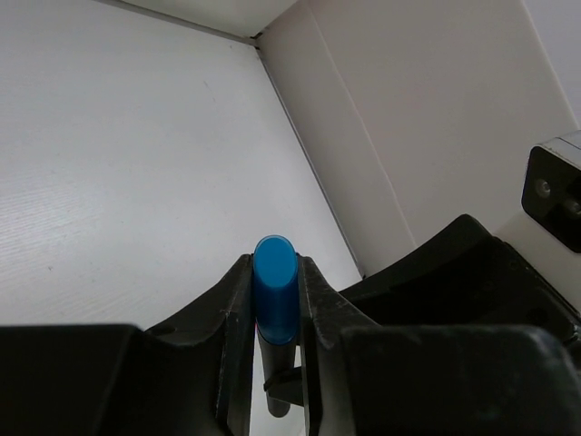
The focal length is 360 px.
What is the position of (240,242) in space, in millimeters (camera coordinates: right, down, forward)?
(-86, 31, 574)

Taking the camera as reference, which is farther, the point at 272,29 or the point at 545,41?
the point at 272,29

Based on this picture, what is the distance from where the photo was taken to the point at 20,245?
0.322 m

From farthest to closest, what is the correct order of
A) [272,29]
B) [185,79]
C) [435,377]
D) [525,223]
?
1. [272,29]
2. [185,79]
3. [525,223]
4. [435,377]

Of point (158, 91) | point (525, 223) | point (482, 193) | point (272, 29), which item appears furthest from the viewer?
point (272, 29)

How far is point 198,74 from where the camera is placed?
0.635 m

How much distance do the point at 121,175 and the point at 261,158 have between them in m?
0.326

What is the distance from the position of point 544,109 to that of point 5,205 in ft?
2.872

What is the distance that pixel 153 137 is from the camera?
49.9cm

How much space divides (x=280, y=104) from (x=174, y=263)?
0.555 metres

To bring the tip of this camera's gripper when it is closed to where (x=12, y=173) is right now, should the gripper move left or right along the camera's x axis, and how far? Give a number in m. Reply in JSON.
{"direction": "left", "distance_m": 0.263}

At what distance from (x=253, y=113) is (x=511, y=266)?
0.666 metres

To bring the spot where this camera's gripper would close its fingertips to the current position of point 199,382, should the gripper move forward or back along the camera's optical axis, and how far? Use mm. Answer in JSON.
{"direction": "back", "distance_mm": 101}

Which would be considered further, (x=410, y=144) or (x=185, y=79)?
(x=410, y=144)

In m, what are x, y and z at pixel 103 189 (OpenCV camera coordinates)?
(-0.220, -0.039, 0.408)

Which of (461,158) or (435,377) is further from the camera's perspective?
(461,158)

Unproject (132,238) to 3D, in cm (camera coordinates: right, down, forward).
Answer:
(-19.0, 1.8, 41.9)

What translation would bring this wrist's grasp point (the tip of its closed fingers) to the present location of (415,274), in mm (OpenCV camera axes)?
(65, 9, 22)

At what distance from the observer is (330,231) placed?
2.828ft

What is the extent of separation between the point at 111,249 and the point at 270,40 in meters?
0.739

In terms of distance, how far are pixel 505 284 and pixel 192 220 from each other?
16.57 inches

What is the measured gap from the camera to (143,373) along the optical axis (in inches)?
1.29

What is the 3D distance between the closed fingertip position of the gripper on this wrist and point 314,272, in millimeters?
34

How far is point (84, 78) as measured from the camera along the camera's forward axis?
1.437 feet

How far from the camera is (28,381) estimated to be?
31 mm

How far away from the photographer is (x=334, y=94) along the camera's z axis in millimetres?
879

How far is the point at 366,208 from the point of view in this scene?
927 mm
